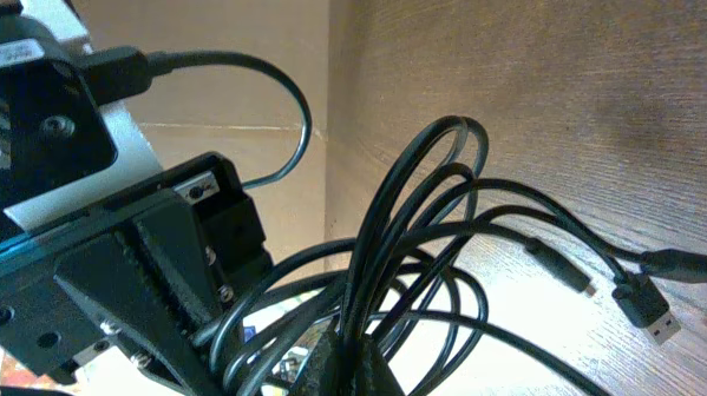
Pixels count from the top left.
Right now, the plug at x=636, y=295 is 138mm from the gripper tips.
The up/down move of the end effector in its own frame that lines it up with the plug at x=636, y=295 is 28mm down.
